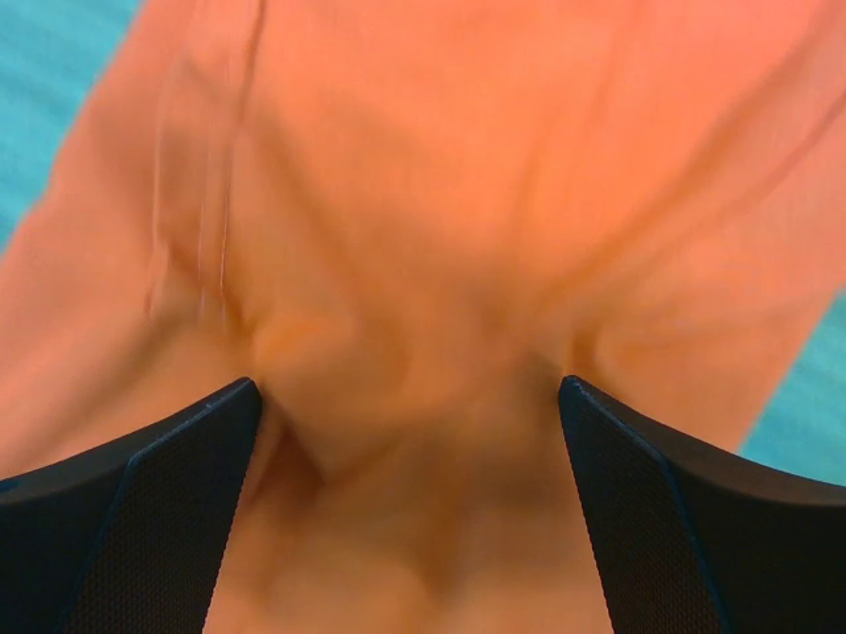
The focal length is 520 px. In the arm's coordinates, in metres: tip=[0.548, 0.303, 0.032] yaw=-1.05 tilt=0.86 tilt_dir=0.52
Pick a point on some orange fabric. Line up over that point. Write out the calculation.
Orange fabric: pixel (410, 211)
Spot straight below the gripper: (405, 388)
Error right in the picture ≈ 0.002 m
Error up in the picture ≈ 0.050 m
Picture right, in the arm's axes = (cos(yaw), sin(yaw)) = (cos(-1.05), sin(-1.05)) = (0.498, -0.867)
Picture up, in the arm's axes = (-sin(yaw), cos(yaw)) = (0.867, 0.498)
Move = error right × picture right + error up × picture up = 0.002 × (0.498, -0.867) + 0.050 × (0.867, 0.498) = (0.044, 0.023) m
Target = tip + move = (0.548, 0.303) + (0.044, 0.023) = (0.592, 0.326) m
Distance to move = √(0.044² + 0.023²) = 0.050 m
Lined up before moving (within 0.02 m)? 0.050 ≥ 0.02, so no
